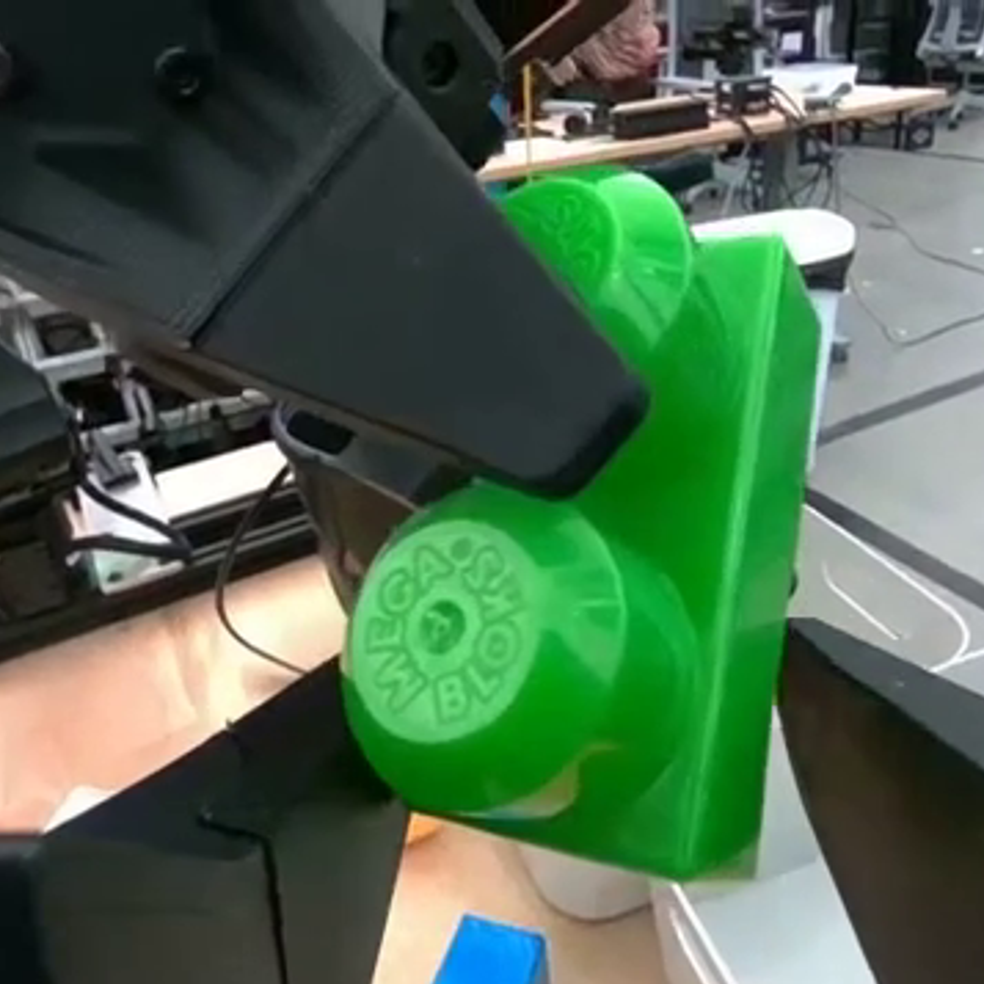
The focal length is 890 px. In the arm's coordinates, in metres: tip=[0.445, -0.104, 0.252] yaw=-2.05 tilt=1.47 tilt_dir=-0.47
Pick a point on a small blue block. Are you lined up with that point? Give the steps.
Small blue block: pixel (511, 946)
Where the gripper would land, going straight down: (596, 652)
Error right in the picture ≈ -0.036 m
Error up in the picture ≈ 0.117 m, after correcting for the viewing angle (in raw pixels, the point is below the landing spot)
Picture right, in the arm's axes = (cos(yaw), sin(yaw)) = (cos(-2.05), sin(-2.05)) = (-0.461, -0.887)
Picture up, in the arm's axes = (-sin(yaw), cos(yaw)) = (0.887, -0.461)
Move = error right * picture right + error up * picture up = -0.036 * (-0.461, -0.887) + 0.117 * (0.887, -0.461) = (0.120, -0.022) m
New position = tip + move = (0.445, -0.104) + (0.120, -0.022) = (0.565, -0.126) m
Distance to move = sqrt(0.120^2 + (-0.022)^2) = 0.122 m
Lined up (within 0.02 m)? 0.122 >= 0.02, so no
